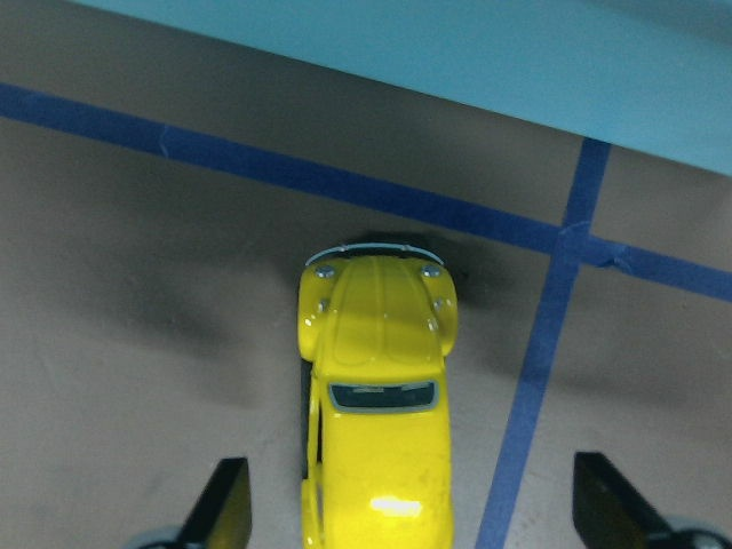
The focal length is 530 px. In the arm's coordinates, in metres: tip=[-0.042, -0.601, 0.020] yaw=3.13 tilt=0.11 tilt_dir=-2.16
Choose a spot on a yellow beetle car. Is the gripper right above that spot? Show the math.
Yellow beetle car: pixel (378, 424)
Where the gripper would land: (408, 469)
Error right in the image ≈ -0.010 m
Error up in the image ≈ 0.019 m
Image right, in the arm's axes = (cos(yaw), sin(yaw)) = (cos(3.13), sin(3.13)) = (-1.000, 0.012)
Image up, in the arm's axes = (-sin(yaw), cos(yaw)) = (-0.012, -1.000)
Move = error right × image right + error up × image up = -0.010 × (-1.000, 0.012) + 0.019 × (-0.012, -1.000) = (0.010, -0.019) m
New position = tip + move = (-0.042, -0.601) + (0.010, -0.019) = (-0.032, -0.620) m
Length of the move = √(0.010² + (-0.019)²) = 0.021 m
Lined up (within 0.02 m)? 0.021 ≥ 0.02, so no
